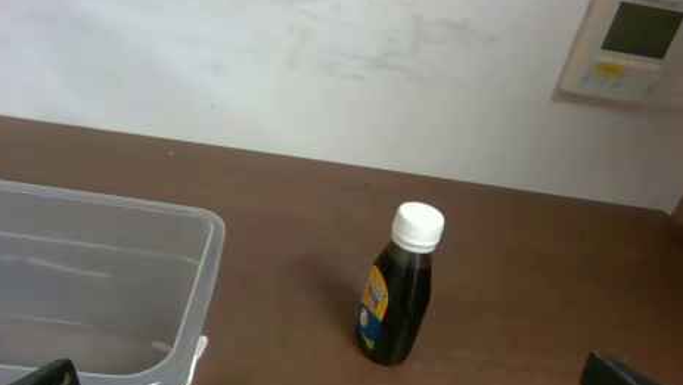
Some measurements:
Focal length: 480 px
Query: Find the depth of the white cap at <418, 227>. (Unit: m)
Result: Roughly 0.294m.
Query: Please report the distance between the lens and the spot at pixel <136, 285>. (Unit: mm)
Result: Looks like 291mm.
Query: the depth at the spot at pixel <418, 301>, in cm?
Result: The camera is 31.4cm from the spot at pixel <418, 301>.
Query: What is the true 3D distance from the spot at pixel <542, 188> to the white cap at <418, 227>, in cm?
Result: Roughly 47.5cm in a straight line.
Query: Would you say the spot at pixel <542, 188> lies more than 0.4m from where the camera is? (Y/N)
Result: Y
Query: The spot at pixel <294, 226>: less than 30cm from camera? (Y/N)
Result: N
